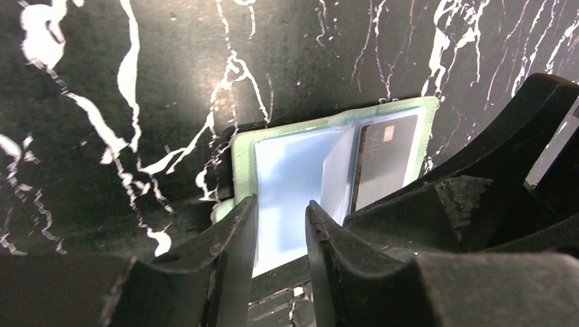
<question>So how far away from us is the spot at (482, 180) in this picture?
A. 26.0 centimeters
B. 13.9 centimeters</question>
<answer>B</answer>
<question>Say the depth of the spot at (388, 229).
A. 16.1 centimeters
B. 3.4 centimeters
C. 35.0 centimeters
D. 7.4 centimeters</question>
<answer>A</answer>
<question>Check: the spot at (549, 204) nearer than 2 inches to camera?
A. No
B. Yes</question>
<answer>A</answer>
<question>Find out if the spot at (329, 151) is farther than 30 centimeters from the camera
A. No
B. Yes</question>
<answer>A</answer>
